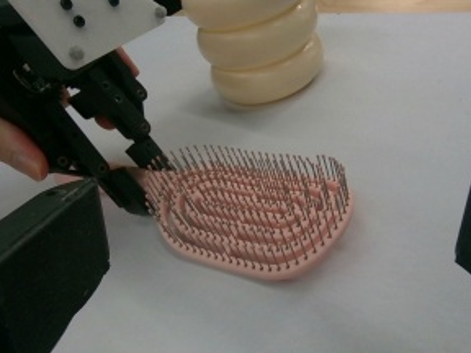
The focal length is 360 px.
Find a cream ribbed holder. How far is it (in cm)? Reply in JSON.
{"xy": [257, 40], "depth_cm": 26.4}
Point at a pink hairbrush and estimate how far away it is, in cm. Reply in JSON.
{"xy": [251, 208], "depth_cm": 21.2}
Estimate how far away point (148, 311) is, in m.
0.188
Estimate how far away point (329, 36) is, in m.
0.371
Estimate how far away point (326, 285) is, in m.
0.170
